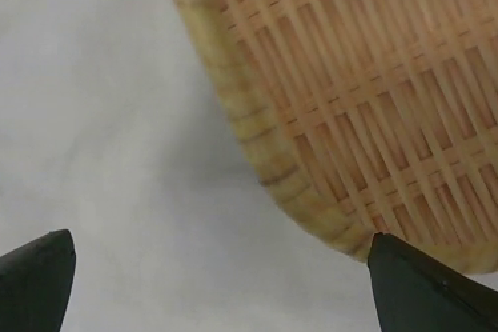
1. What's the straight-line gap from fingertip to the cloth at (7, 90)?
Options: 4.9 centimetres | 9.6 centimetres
9.6 centimetres
